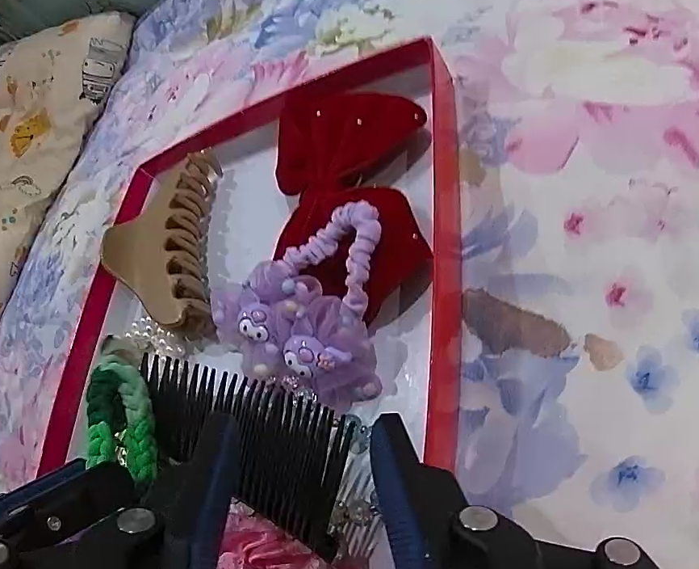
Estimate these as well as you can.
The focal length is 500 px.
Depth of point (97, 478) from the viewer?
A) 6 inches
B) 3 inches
A
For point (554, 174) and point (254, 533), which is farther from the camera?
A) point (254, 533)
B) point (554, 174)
B
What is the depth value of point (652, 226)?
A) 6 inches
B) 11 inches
A
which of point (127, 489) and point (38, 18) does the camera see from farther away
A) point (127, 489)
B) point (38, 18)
B
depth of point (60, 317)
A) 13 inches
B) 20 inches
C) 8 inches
A
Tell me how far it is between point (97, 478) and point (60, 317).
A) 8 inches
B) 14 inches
A
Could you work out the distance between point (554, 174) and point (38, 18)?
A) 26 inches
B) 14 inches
A
